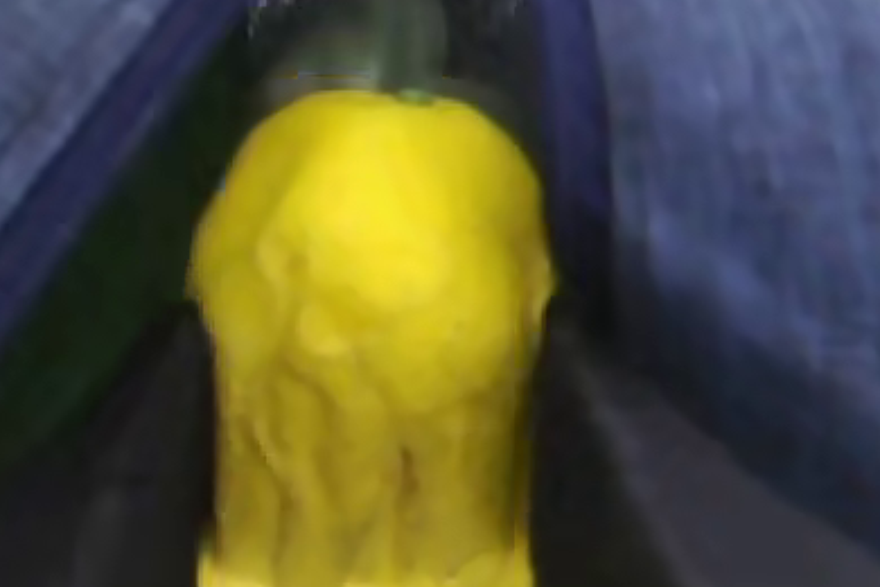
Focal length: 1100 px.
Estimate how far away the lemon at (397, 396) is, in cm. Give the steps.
Actual size ≈ 2.8 cm
Edges: (217, 396), (529, 396)
Apparent size = 529 - 217 = 312 px
Depth = focal length * actual size / apparent size = 1100 * 2.8 / 312 = 9.9 cm
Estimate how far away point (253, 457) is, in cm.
9.7
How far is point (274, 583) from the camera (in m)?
0.099
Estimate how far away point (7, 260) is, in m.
0.075
